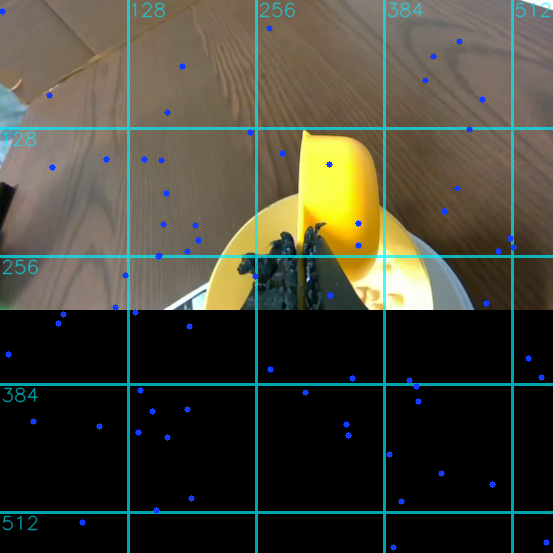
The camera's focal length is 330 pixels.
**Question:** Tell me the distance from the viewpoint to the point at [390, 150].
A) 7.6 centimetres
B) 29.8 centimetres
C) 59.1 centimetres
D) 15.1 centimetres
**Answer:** B

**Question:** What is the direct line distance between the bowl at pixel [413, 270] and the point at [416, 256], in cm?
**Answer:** 0.6 centimetres

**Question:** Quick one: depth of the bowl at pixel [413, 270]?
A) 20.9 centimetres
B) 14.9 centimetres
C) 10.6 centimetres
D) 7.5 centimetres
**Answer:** B

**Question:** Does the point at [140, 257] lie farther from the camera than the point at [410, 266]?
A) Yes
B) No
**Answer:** A

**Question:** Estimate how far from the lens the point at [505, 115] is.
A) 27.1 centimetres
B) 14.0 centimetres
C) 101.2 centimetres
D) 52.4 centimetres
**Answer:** A

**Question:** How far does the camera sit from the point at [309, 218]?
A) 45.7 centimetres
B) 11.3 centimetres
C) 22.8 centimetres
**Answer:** B

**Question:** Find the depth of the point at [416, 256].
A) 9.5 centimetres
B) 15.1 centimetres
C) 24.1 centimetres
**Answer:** B

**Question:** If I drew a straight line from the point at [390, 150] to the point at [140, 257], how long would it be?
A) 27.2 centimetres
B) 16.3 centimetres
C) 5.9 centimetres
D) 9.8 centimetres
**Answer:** A

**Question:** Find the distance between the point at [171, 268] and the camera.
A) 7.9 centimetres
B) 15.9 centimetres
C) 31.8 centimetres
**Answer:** C

